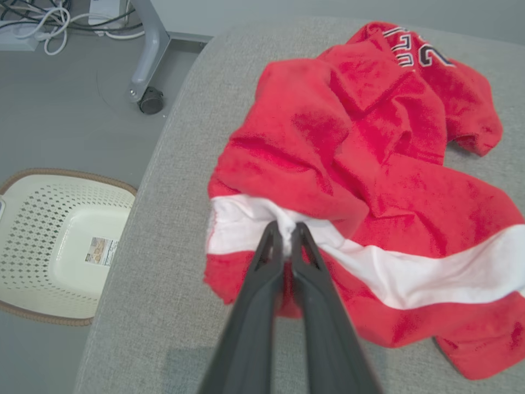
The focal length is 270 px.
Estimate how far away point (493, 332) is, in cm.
14.7
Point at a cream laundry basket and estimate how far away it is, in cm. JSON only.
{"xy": [48, 246], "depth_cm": 55.4}
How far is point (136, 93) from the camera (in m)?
0.644
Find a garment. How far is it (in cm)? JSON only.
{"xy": [370, 180], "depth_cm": 15.4}
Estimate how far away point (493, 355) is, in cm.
15.5
